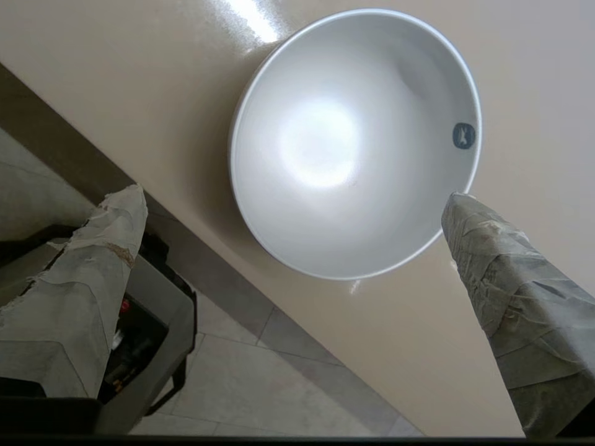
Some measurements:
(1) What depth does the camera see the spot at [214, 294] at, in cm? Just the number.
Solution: 124.4
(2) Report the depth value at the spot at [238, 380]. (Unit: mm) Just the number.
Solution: 1370
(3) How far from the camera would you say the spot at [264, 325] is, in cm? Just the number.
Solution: 133.6
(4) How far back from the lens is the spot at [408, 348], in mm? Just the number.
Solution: 307
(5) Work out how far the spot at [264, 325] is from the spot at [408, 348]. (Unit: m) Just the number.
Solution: 1.076
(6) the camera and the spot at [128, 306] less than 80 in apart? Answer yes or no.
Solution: Yes
